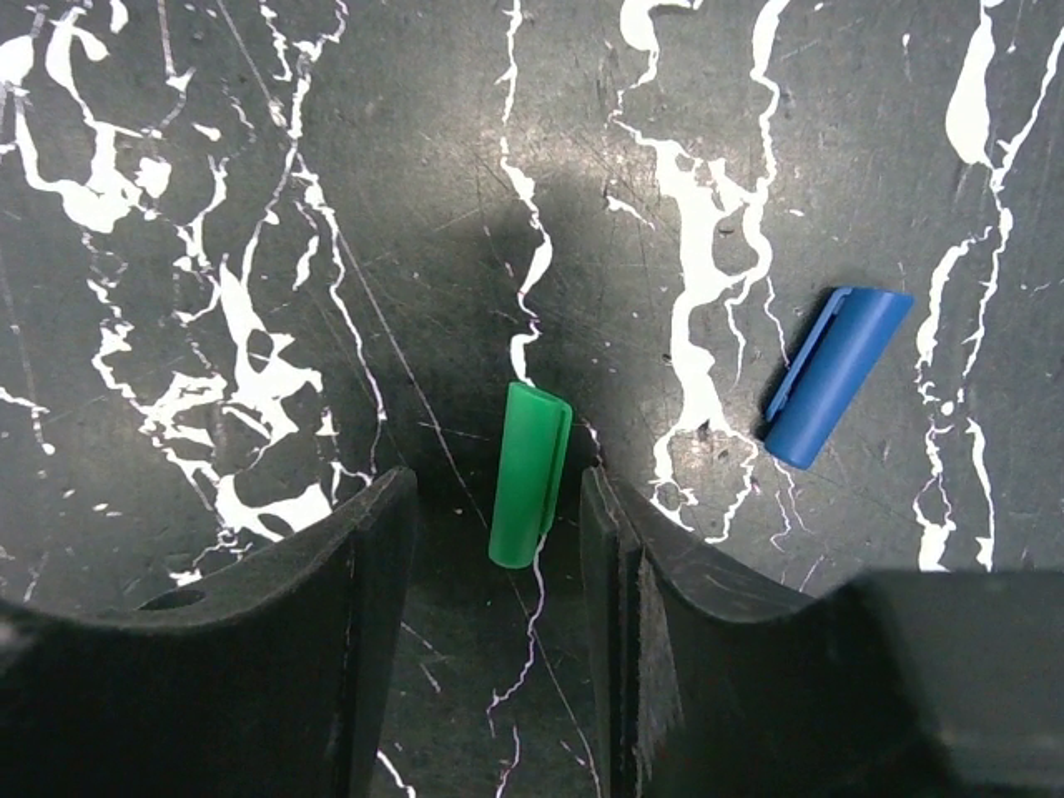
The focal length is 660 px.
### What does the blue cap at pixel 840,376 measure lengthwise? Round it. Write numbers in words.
four centimetres

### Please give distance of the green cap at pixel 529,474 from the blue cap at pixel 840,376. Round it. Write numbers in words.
seven centimetres

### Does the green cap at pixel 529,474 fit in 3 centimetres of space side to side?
yes

